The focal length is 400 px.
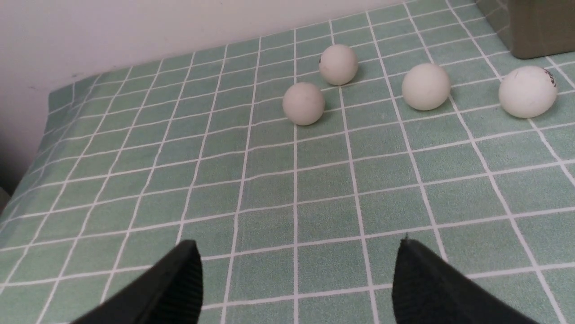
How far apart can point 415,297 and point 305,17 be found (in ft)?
1.660

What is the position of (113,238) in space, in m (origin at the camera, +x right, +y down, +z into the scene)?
(-0.146, 0.059, 0.338)

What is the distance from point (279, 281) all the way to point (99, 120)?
33.9 cm

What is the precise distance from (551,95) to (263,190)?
0.230 metres

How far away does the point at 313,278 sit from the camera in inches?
10.50

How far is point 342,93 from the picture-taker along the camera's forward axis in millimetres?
412

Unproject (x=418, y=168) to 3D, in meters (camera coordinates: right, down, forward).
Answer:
(0.100, 0.001, 0.314)

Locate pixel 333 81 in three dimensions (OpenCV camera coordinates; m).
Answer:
(0.046, -0.088, 0.414)

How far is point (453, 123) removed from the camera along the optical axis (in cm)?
34.3

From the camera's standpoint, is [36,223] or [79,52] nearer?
[36,223]

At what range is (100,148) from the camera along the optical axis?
44.5cm

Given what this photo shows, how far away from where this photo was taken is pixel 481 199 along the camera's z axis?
28.1cm

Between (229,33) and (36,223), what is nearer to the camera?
(36,223)

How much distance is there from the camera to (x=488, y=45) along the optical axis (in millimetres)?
413

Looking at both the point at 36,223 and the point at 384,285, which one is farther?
the point at 36,223

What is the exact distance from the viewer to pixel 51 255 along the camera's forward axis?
34.0 centimetres

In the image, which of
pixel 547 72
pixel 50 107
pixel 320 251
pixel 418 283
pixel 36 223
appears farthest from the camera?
pixel 50 107

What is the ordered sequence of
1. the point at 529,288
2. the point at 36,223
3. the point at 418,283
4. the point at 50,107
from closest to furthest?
the point at 418,283
the point at 529,288
the point at 36,223
the point at 50,107

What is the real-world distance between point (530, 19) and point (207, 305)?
1.140 ft

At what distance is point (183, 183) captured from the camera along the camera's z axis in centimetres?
36.8

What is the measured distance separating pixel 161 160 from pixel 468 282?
355mm

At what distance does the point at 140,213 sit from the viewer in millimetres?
352

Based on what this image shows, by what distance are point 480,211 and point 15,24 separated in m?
0.615
